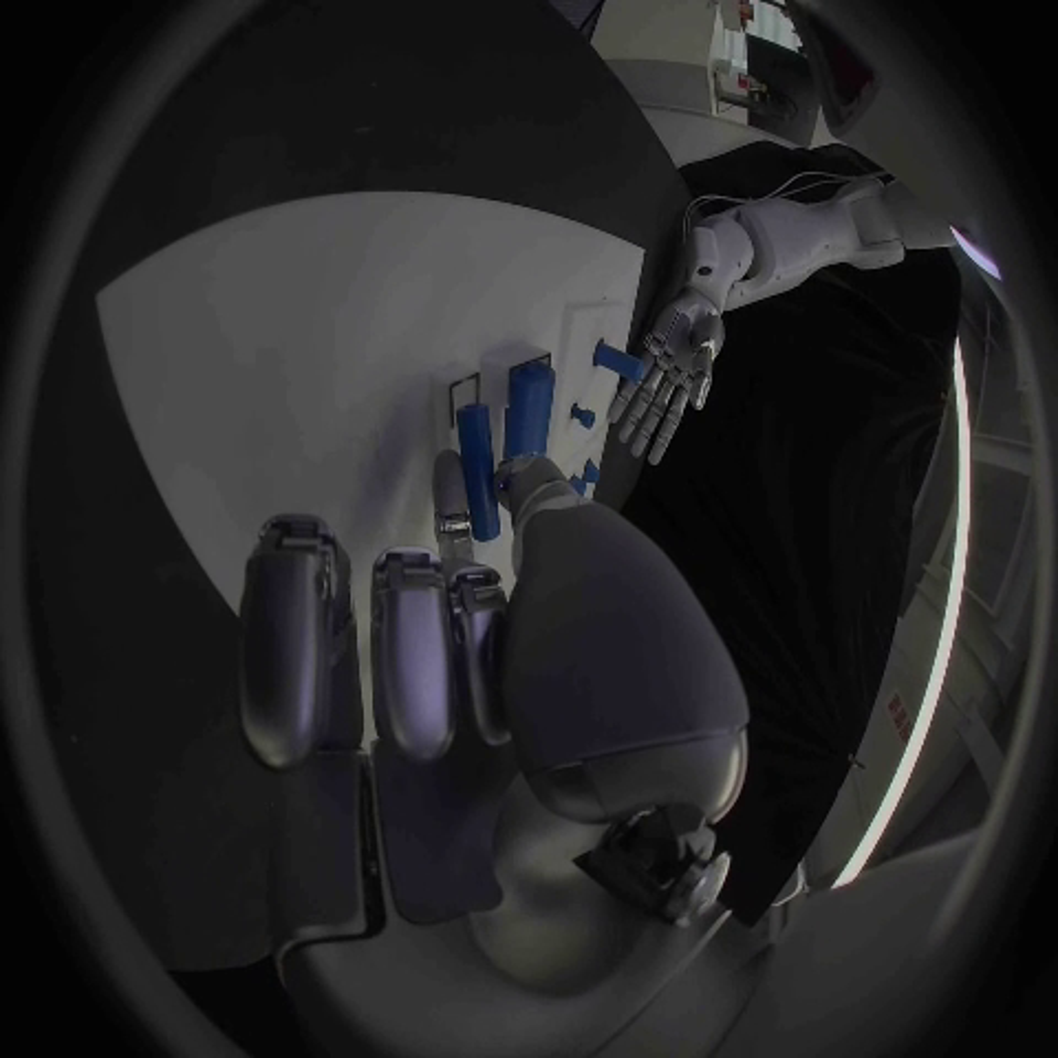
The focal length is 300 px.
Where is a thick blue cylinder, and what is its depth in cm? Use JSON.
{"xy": [530, 395], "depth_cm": 15.2}
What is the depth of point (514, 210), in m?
0.12
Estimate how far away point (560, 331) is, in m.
0.20
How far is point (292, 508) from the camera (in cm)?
9.5
